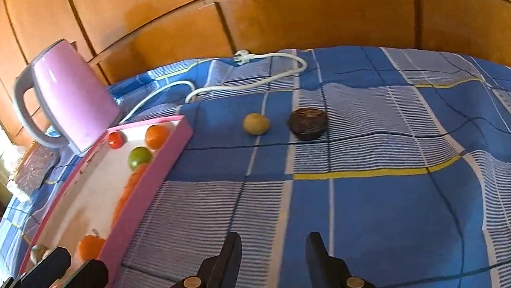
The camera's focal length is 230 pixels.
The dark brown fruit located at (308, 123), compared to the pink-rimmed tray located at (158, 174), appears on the right side in the image.
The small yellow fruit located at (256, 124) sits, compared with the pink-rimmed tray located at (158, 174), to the right in the photo.
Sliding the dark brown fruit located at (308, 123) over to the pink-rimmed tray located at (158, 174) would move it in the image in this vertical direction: down.
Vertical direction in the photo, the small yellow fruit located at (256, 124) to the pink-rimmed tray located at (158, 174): down.
